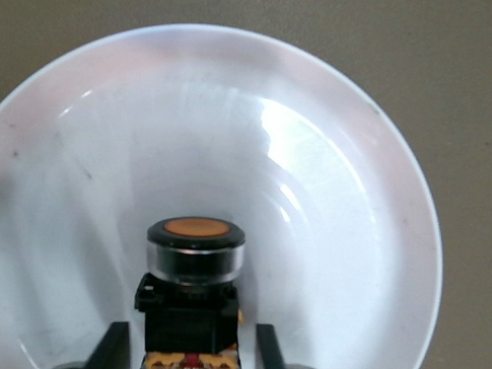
pointing at the pale pink plate seen at (46, 192): required horizontal and vertical move
Answer:
2.1 in left, 2.6 in up
Tell the distance of the fingers tips to the orange switch seen at (194, 283).
Answer:
1.9 in
